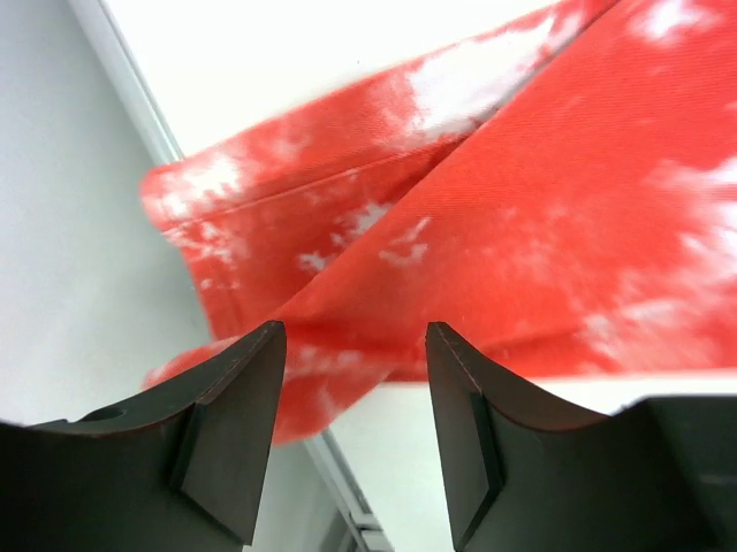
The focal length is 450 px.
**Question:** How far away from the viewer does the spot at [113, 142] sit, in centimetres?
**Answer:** 29.1

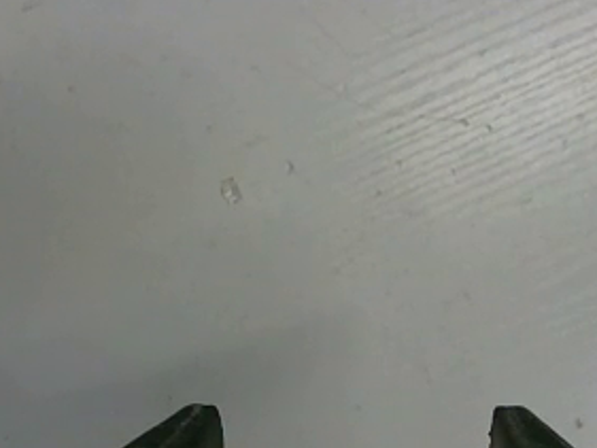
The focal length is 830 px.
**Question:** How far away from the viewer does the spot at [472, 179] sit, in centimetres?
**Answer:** 23.3

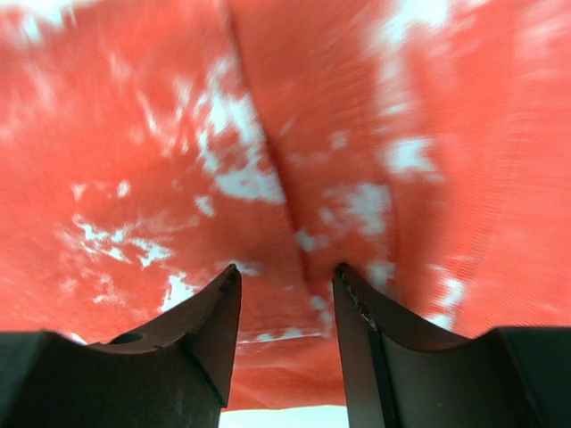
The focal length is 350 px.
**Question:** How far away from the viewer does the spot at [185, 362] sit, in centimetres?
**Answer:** 6.9

